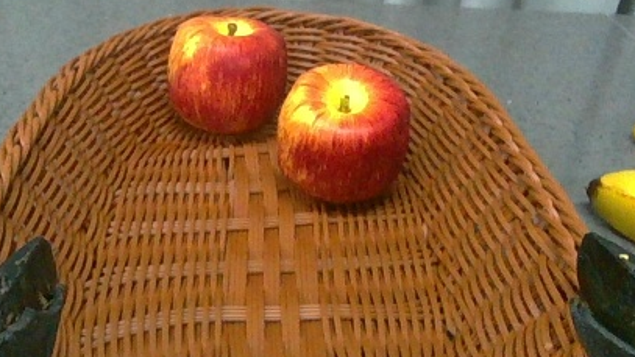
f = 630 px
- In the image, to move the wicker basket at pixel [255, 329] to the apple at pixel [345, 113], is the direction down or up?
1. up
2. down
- 1
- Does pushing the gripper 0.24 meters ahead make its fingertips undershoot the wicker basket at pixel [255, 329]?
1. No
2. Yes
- 1
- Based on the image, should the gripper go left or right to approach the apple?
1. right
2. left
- 1
